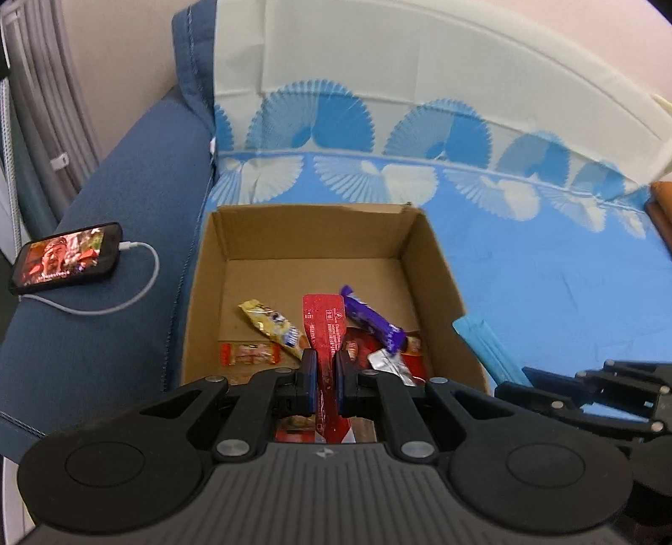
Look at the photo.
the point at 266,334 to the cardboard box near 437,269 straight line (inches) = 8.7
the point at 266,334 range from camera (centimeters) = 36.8
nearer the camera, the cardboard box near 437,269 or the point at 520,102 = cardboard box near 437,269
